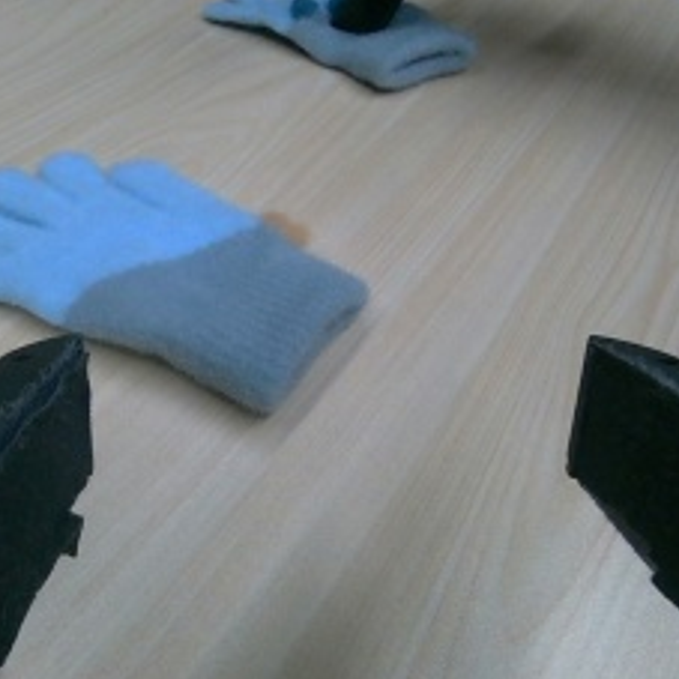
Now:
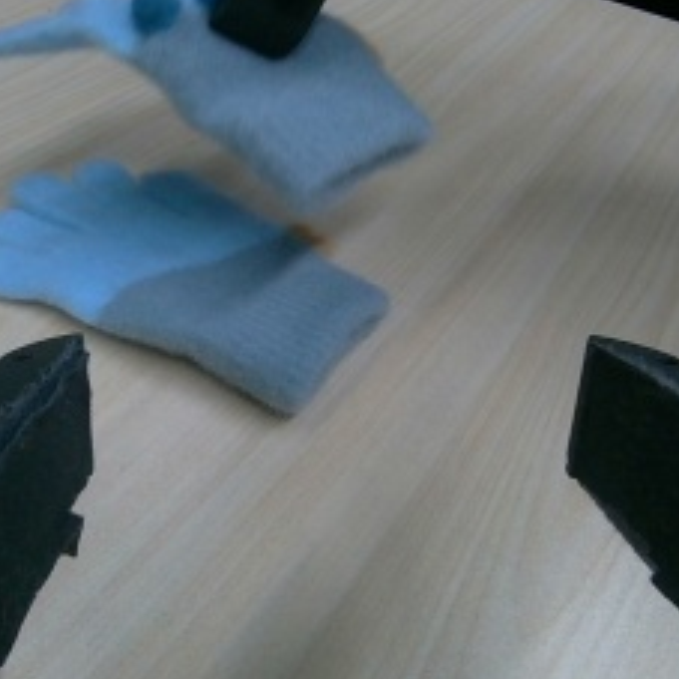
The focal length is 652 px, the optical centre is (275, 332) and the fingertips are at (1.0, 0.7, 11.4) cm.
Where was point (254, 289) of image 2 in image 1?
[227, 282]
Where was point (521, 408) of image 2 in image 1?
[507, 398]
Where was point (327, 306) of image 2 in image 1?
[303, 298]
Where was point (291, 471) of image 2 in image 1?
[269, 471]
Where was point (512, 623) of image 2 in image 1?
[500, 625]
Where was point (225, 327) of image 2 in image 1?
[197, 324]
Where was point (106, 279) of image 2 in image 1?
[72, 277]
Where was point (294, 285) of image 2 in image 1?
[269, 277]
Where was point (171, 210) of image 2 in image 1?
[142, 202]
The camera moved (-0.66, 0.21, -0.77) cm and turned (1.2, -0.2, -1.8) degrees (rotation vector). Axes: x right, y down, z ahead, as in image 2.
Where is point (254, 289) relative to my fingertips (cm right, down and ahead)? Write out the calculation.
In image 1: (227, 282)
Lens distortion: small
With the camera's turn undone = (227, 282) rotated by (-1.2, 0.2, 1.8) degrees = (231, 294)
Shift in x = 231 - 254 = -23 px
Pixels from centre = 231 - 275 = -44 px
Depth = (focal length * move right - pixels from centre * move ahead) / shift = (652 * (-0.66) - (-44) * (-0.77)) / (-23) = (-430.32 - 33.88) / (-23) = -464.2 / (-23) = 20.2 cm
Right of the camera = (x - centre x) * depth / focal length = (254 - 275) * 20.2 / 652 = -0.7 cm
Down from the camera = (y - centre y) * depth / focal length = (289 - 332) * 20.2 / 652 = -1.3 cm
Offset = (right, down, depth) - fingertips = (-0.7, -1.3, 20.2) - (1.0, 0.7, 11.4) = (-1.7, -2.0, 8.8) cm
If I closed now, would that point be between the fingertips? no
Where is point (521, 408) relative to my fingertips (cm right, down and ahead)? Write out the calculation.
In image 1: (507, 398)
Lens distortion: small
With the camera's turn undone = (507, 398) rotated by (-1.2, 0.2, 1.8) degrees = (508, 419)
Shift in x = 508 - 521 = -13 px
Pixels from centre = 508 - 275 = 233 px
Depth = (focal length * move right - pixels from centre * move ahead) / shift = (652 * (-0.66) - 233 * (-0.77)) / (-13) = (-430.32 - (-179.41)) / (-13) = -250.91 / (-13) = 19.3 cm
Right of the camera = (x - centre x) * depth / focal length = (521 - 275) * 19.3 / 652 = 7.3 cm
Down from the camera = (y - centre y) * depth / focal length = (408 - 332) * 19.3 / 652 = 2.2 cm
Offset = (right, down, depth) - fingertips = (7.3, 2.2, 19.3) - (1.0, 0.7, 11.4) = (6.3, 1.5, 7.9) cm
If I closed now, would that point be between the fingertips? no
